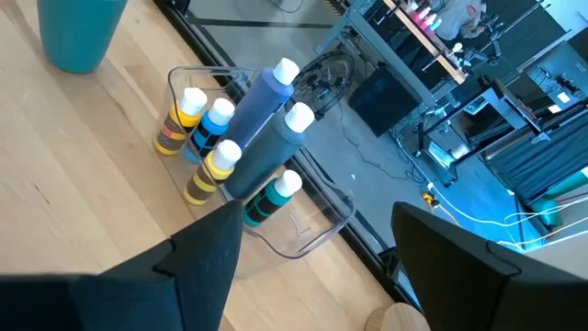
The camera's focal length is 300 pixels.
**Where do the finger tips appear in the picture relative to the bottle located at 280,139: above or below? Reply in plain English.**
In the picture, the finger tips are below the bottle located at 280,139.

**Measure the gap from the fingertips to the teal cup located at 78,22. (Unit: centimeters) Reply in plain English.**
Measured from the fingertips, the teal cup located at 78,22 is 36.5 cm away.

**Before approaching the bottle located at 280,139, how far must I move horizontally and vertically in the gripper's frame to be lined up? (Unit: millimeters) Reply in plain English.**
Aligning the claw with the bottle located at 280,139 in the gripper frame takes 25 mm left and 38 mm down.

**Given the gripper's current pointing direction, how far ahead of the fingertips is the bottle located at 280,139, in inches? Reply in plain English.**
The remaining forward travel before the fingers are even with the bottle located at 280,139 is 9.1 in.

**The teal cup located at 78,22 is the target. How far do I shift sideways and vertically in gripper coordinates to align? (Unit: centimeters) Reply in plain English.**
The sideways and vertical offset from the gripper's axis to the teal cup located at 78,22 is 24.4 cm left and 8.6 cm up.

